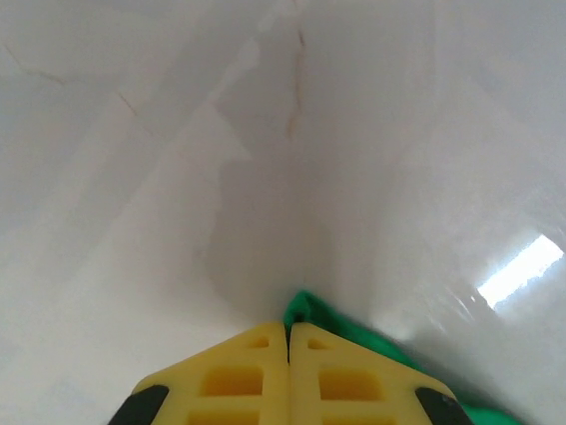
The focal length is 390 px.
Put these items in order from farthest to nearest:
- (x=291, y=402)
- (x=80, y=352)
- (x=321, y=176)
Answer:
1. (x=80, y=352)
2. (x=321, y=176)
3. (x=291, y=402)

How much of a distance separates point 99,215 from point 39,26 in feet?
0.13

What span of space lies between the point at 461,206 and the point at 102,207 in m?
0.08

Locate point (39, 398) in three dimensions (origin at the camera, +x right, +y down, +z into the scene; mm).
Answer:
(-69, 53, 112)

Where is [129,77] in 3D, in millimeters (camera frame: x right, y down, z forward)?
(-31, -27, 79)

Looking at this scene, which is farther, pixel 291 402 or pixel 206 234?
pixel 206 234

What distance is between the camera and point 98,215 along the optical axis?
0.09 m

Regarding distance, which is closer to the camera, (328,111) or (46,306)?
(328,111)

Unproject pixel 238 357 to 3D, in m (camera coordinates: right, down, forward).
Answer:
(-0.008, 0.027, 0.075)

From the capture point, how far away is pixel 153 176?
3.38 inches

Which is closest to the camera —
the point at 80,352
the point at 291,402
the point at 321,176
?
the point at 291,402

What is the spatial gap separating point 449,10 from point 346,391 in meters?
0.07

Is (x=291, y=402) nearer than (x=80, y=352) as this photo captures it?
Yes

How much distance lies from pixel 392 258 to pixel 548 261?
0.03 meters

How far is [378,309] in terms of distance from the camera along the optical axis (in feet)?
0.30

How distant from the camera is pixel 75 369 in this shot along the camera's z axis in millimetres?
107

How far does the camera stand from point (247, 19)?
0.07m

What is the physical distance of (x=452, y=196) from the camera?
0.266 ft

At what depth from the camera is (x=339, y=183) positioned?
82mm

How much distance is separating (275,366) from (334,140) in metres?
0.04

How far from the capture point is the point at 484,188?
0.08m

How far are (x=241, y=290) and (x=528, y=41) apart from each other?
7.8 centimetres

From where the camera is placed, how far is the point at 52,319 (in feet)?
0.33
